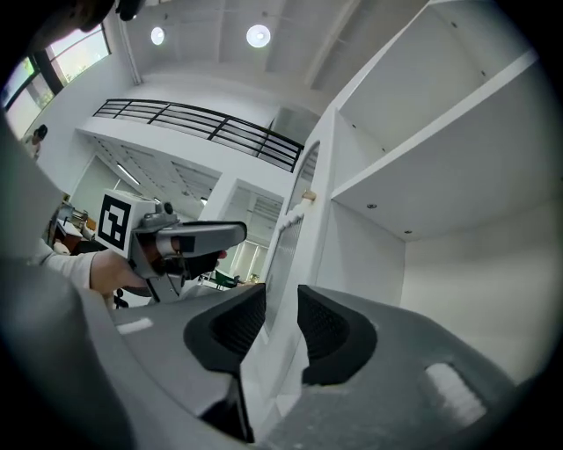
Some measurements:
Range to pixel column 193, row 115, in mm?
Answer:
approx. 1821 millimeters
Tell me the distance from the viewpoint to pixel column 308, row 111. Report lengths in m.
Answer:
approx. 2.629 meters
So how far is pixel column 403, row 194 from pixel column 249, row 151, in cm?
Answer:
approx. 233.8 centimeters
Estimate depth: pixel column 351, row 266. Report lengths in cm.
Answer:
approx. 18.0 centimeters
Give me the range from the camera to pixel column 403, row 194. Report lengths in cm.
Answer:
approx. 13.6 centimeters
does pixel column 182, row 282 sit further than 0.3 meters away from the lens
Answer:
no
